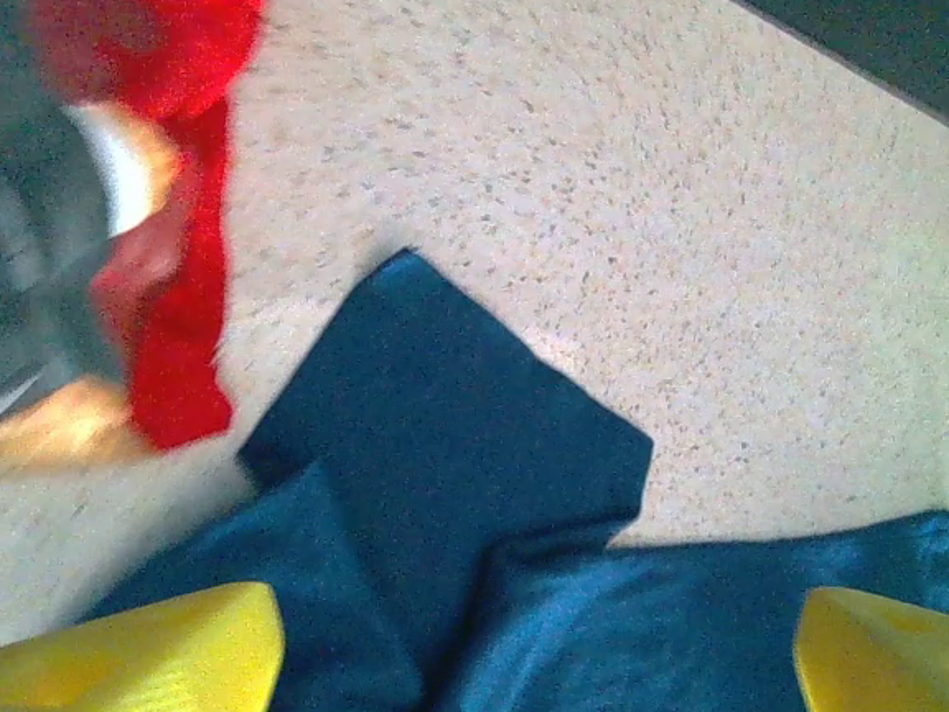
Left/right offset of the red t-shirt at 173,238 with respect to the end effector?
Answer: 11.2cm to the left.
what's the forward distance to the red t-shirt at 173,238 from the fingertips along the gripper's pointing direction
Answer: 12.5cm.
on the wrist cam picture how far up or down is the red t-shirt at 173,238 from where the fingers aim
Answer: 2.4cm up.
